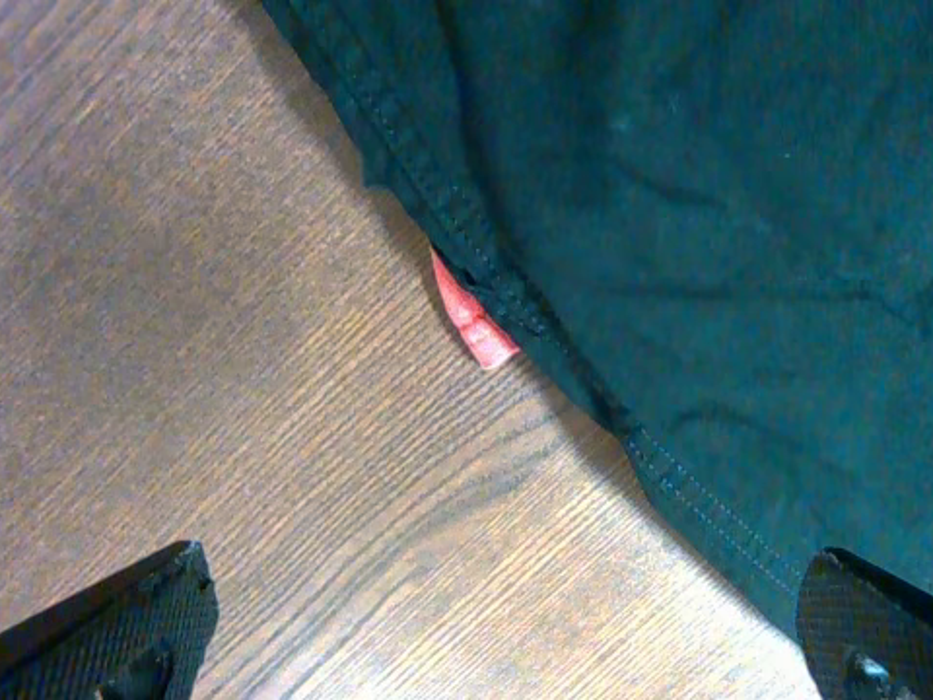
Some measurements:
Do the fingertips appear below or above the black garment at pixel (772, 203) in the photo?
below

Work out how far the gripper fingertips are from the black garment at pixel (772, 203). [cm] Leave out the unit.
16.0

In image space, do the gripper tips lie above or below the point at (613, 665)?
above

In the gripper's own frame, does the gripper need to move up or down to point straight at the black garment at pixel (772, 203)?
up

